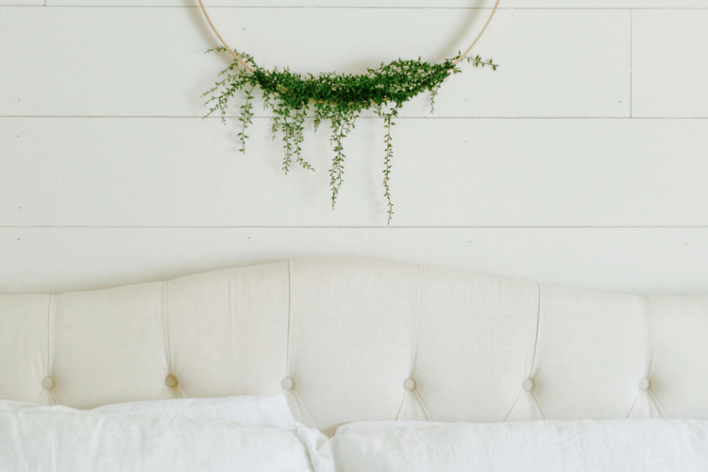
the greenery garland end-to-end length: 19.7 inches.
range to the greenery garland: 42.7 inches.
range the greenery garland at pixel <330, 102> to the white pillow at pixel <210, 410>: 21.7 inches.
